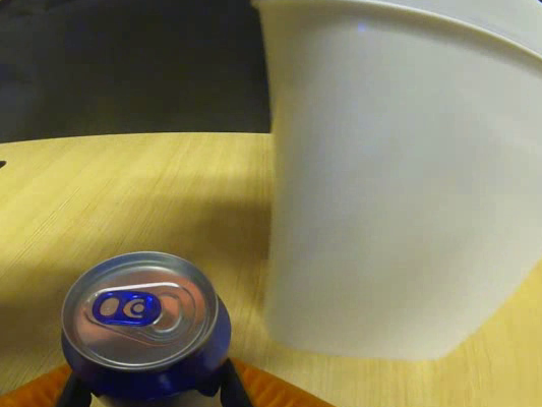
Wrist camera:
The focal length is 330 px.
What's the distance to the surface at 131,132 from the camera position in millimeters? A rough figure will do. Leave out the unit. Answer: 562
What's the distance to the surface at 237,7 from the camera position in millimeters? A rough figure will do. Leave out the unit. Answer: 385
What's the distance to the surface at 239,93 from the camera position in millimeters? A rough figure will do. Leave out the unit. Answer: 501
